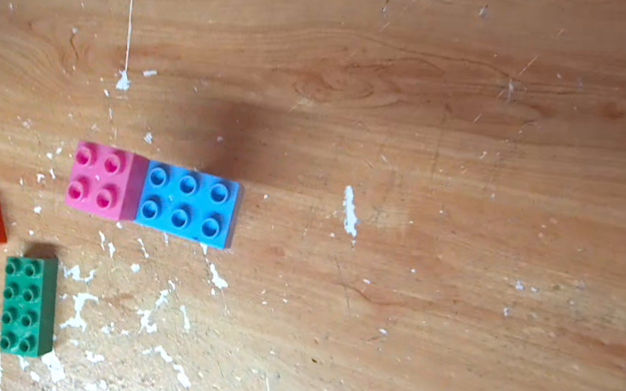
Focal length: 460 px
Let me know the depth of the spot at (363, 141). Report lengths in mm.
302 millimeters
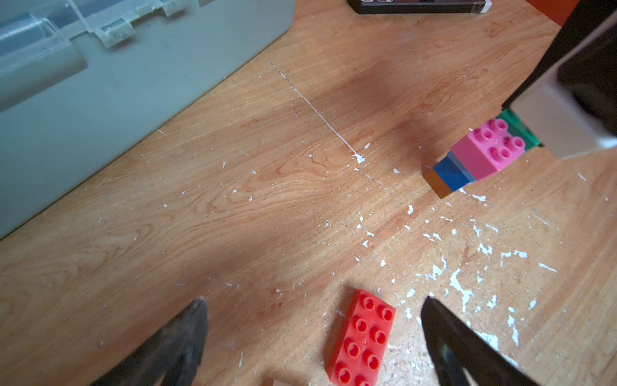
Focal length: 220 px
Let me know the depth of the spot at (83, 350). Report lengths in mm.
159 millimeters
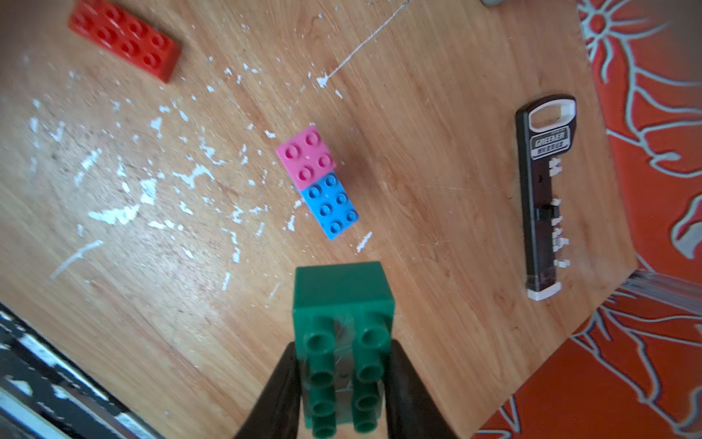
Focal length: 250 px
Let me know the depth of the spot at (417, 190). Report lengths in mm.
307 millimeters
